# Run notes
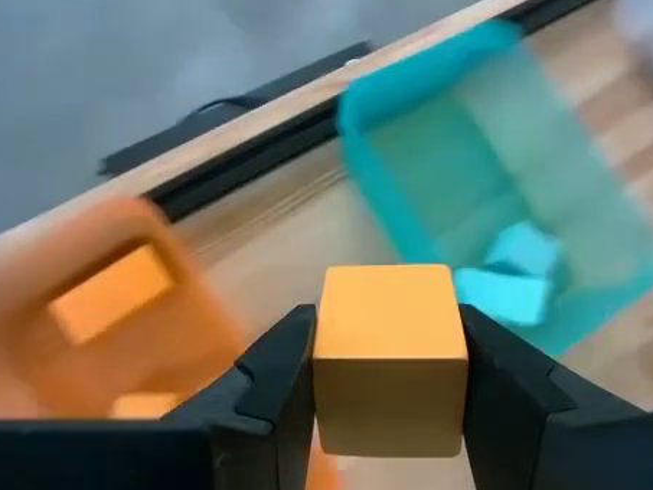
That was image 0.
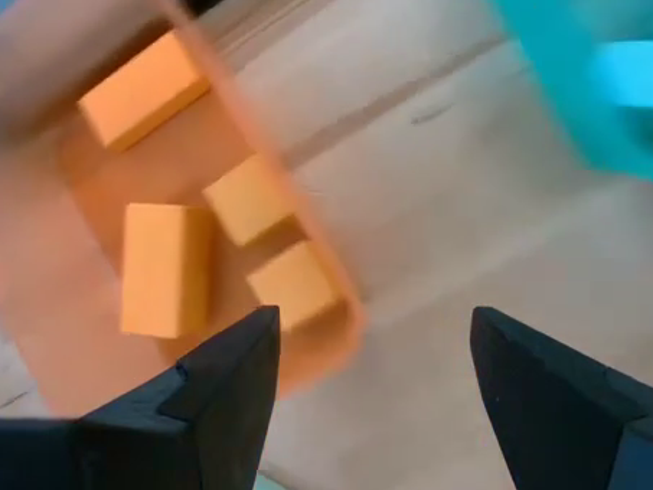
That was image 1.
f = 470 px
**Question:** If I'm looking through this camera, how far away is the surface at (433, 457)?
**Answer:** approx. 0.215 m

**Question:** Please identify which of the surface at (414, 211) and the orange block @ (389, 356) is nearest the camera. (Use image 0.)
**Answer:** the orange block @ (389, 356)

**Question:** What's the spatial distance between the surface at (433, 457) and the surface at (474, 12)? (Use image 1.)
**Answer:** approx. 0.206 m

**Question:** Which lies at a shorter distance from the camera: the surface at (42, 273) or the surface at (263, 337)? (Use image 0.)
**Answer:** the surface at (263, 337)

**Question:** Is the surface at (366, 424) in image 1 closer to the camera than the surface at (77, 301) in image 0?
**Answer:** yes

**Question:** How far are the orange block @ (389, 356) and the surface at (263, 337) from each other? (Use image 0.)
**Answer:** approx. 0.024 m

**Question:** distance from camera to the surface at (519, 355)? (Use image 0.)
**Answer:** approx. 0.078 m

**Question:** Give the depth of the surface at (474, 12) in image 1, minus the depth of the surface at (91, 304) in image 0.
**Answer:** -0.053 m

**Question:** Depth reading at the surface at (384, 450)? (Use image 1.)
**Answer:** approx. 0.220 m

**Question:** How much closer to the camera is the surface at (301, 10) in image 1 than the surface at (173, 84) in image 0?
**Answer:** 0.982 m

